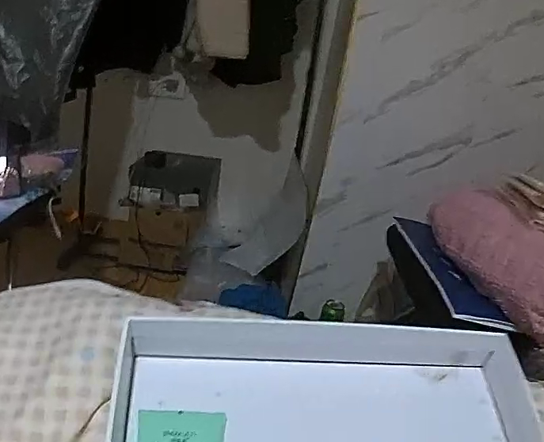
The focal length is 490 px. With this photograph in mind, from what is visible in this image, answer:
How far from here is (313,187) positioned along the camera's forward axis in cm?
132.2

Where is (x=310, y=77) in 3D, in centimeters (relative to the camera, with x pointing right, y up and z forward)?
(13.2, 47.7, 155.2)

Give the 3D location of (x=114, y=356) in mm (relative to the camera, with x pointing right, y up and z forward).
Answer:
(-98, -82, 283)

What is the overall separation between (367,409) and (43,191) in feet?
2.29

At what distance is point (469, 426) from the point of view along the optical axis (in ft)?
0.94

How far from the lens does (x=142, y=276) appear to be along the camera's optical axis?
59.99 inches

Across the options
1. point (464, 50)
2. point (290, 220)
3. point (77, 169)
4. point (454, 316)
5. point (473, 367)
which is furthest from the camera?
point (77, 169)

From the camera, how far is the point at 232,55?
48.11 inches

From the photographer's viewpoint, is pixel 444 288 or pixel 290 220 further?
pixel 290 220

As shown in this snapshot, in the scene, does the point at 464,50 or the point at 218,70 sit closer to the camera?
the point at 464,50

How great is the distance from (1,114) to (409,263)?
0.89 metres

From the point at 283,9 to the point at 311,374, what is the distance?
119.3 cm

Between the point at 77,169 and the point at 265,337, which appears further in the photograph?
the point at 77,169

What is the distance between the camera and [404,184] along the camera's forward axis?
1.26m

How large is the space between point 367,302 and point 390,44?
0.69 m

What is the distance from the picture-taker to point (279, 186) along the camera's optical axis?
176.0 cm

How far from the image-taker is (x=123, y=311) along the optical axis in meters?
0.31

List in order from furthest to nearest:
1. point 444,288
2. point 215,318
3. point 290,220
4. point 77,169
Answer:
point 77,169, point 290,220, point 444,288, point 215,318

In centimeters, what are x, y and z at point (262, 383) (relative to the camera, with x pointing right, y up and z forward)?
(-0.5, -10.1, 29.2)

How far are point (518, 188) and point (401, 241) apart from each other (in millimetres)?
262

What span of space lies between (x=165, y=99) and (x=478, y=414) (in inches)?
62.85

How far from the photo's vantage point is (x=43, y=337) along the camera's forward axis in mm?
297

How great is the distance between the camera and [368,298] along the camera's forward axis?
1313 millimetres
